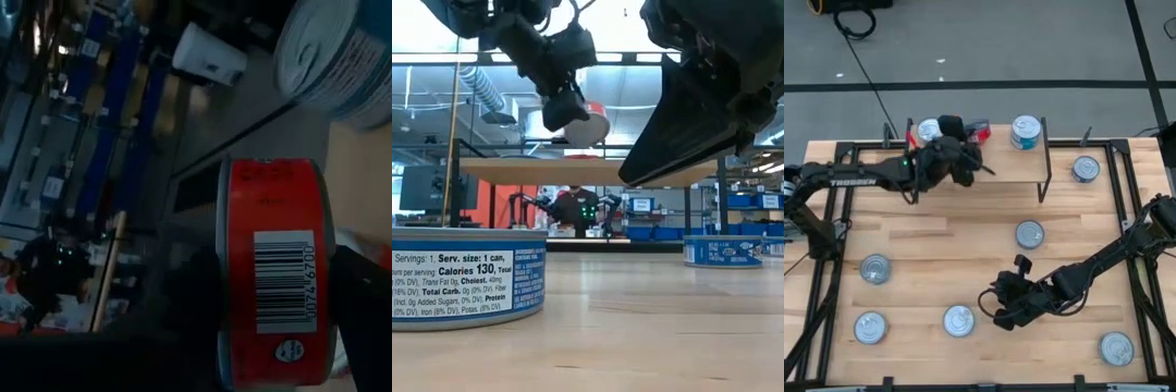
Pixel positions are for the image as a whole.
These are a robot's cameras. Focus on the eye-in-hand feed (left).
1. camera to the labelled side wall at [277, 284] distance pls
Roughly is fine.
3 inches
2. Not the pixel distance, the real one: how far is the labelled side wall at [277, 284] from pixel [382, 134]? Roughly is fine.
7 inches
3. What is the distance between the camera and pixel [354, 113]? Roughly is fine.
8 inches
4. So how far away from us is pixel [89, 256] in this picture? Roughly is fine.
103 inches
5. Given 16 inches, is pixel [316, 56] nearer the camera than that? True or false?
true
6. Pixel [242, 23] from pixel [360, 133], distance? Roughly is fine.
100 inches
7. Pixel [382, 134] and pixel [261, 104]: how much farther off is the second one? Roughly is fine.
94 inches
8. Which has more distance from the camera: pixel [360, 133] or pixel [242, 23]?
pixel [242, 23]
